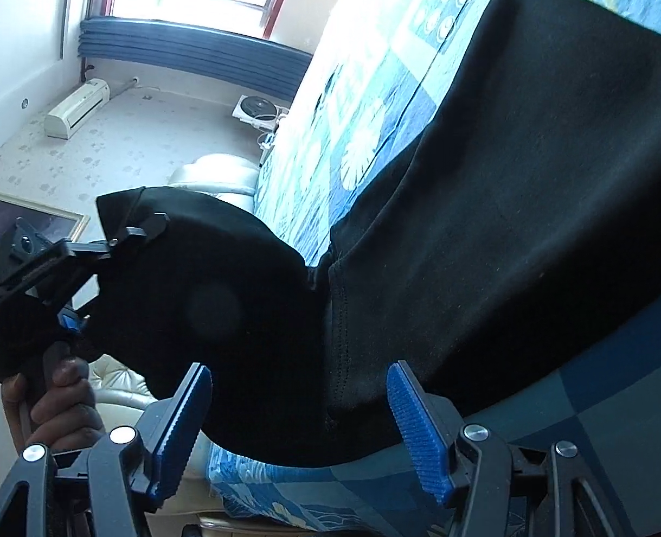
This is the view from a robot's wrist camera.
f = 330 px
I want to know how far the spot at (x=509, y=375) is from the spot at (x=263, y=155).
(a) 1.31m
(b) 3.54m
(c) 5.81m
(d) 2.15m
d
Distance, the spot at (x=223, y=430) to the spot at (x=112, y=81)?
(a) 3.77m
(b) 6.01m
a
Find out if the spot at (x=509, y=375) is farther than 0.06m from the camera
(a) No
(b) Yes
b
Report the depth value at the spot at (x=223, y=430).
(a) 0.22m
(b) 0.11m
a
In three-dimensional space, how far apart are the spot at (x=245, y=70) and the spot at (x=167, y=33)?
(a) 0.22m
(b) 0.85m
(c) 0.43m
b
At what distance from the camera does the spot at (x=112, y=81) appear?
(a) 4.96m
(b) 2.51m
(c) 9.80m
b
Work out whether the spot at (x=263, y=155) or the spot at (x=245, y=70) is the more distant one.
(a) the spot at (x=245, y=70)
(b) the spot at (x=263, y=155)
a
